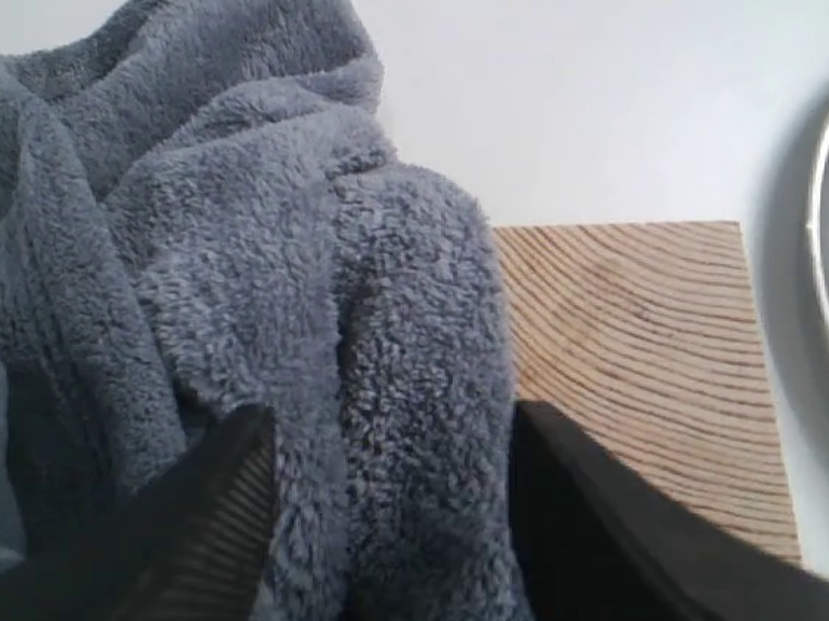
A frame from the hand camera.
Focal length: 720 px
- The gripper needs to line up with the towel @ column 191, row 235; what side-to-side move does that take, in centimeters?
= left: 4.6
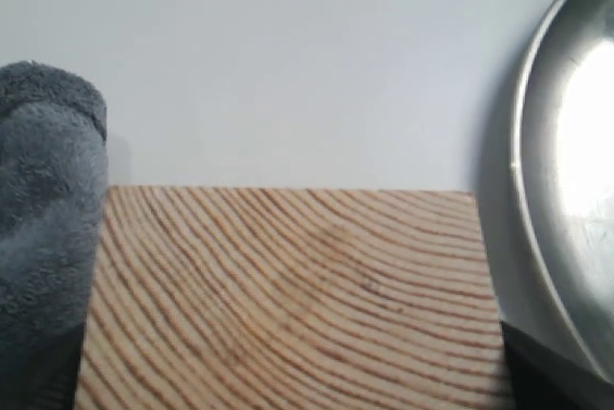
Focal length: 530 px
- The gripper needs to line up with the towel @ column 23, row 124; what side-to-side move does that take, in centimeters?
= left: 8.6
